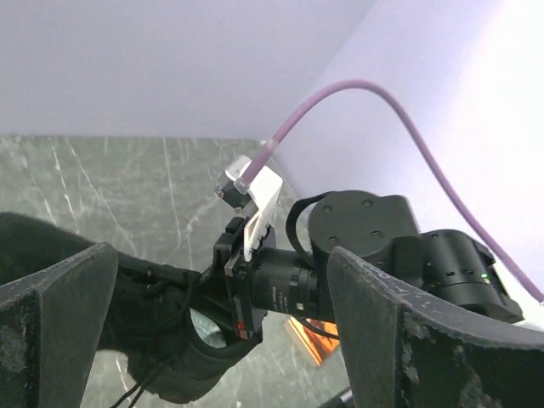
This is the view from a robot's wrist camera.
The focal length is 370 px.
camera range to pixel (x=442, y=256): 29.6 cm
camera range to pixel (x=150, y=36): 68.2 cm
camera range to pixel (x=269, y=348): 72.7 cm
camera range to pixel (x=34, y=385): 8.4 cm
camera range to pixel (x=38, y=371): 8.6 cm
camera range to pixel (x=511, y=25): 72.8 cm
